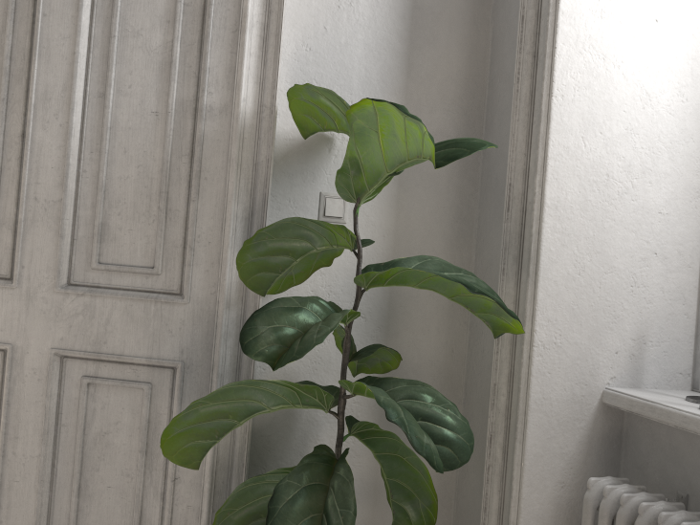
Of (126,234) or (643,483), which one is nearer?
(643,483)

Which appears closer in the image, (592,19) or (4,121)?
(592,19)

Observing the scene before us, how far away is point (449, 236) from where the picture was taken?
2.42 m

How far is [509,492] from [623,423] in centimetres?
34

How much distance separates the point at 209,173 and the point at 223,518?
882mm

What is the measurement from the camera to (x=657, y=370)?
7.20ft

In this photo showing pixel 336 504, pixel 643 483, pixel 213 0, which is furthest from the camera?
pixel 213 0

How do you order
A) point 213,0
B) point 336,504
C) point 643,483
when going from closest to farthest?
point 336,504 → point 643,483 → point 213,0

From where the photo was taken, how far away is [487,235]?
7.76ft

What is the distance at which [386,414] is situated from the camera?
1.72m

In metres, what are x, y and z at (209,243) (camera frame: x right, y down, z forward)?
(-0.37, -0.05, 2.24)

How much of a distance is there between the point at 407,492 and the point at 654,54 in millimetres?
1255

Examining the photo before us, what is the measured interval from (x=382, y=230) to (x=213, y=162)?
0.50 meters

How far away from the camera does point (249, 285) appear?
213 centimetres

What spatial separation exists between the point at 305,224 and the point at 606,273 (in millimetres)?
763

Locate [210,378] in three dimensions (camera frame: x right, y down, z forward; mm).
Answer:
(-367, 305, 2229)

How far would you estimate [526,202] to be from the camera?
2155 millimetres

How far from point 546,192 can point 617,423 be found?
0.61m

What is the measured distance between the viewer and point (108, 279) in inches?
90.3

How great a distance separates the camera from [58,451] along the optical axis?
7.57ft

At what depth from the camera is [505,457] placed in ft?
7.09

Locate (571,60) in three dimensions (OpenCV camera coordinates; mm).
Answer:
(543, -496, 2100)

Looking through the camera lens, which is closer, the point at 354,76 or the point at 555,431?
the point at 555,431
